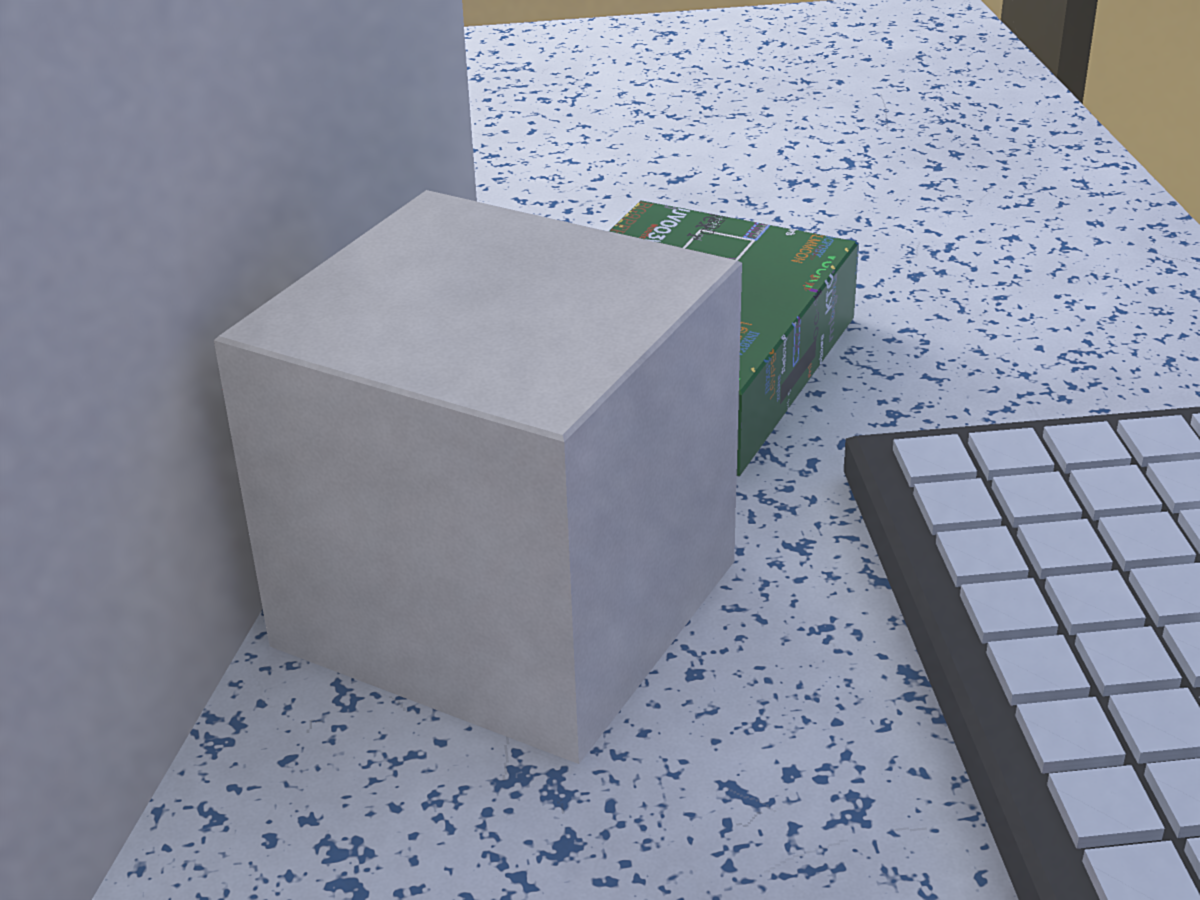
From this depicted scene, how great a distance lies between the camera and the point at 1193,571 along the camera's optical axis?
360 mm

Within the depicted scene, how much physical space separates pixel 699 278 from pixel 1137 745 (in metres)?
0.13

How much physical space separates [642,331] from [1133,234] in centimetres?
26.5

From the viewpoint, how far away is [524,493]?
30.6cm

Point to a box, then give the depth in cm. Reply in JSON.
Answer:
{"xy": [490, 461], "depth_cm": 30.6}

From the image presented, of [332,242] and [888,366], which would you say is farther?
[888,366]

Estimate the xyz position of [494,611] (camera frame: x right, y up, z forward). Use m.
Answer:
(-0.021, -0.032, 0.328)

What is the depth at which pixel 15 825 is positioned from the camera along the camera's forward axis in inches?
11.18

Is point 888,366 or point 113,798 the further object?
point 888,366

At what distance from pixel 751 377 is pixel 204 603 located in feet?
0.48

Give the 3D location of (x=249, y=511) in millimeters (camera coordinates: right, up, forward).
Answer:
(-74, -13, 350)

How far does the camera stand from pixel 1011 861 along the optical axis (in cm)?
30.8

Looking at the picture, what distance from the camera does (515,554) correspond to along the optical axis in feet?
1.04

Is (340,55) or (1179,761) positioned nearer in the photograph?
(1179,761)

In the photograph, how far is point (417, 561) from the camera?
331 millimetres

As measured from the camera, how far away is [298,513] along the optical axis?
1.123 ft

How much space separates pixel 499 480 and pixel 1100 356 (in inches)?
9.01

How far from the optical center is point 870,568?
391mm
